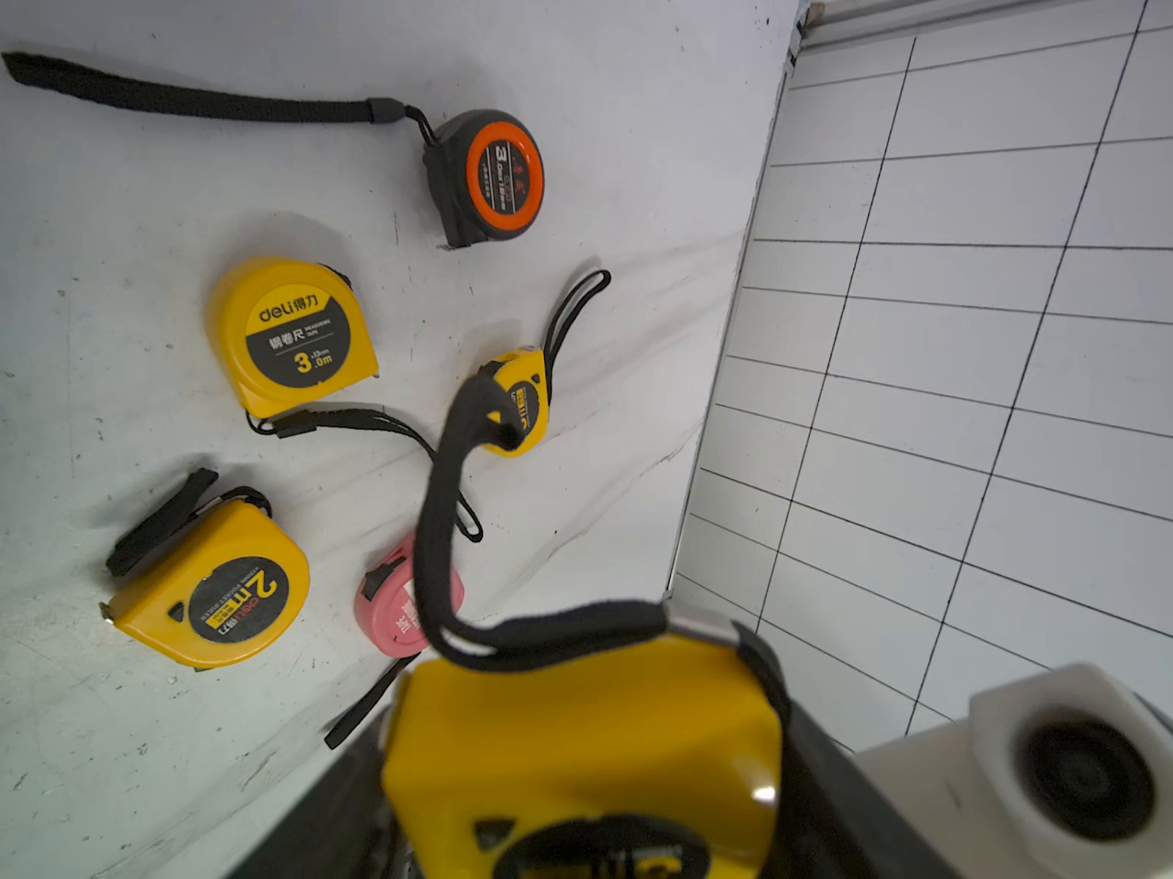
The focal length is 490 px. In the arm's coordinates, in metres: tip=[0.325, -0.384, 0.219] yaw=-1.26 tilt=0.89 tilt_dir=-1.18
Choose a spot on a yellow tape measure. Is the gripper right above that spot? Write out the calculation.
Yellow tape measure: pixel (578, 762)
Going straight down, the gripper lands at: (214, 445)
Error right in the image ≈ -0.016 m (measured in the arm's xy plane; from this camera angle, the point appears right of the landing spot)
Error up in the image ≈ 0.017 m (measured in the arm's xy plane; from this camera angle, the point appears below the landing spot)
Image right, in the arm's axes = (cos(yaw), sin(yaw)) = (cos(-1.26), sin(-1.26)) = (0.306, -0.952)
Image up, in the arm's axes = (-sin(yaw), cos(yaw)) = (0.952, 0.306)
Move = error right × image right + error up × image up = -0.016 × (0.306, -0.952) + 0.017 × (0.952, 0.306) = (0.011, 0.020) m
Target = tip + move = (0.325, -0.384) + (0.011, 0.020) = (0.336, -0.364) m
Distance to move = √(0.011² + 0.020²) = 0.023 m
Lined up (within 0.02 m)? 0.023 ≥ 0.02, so no
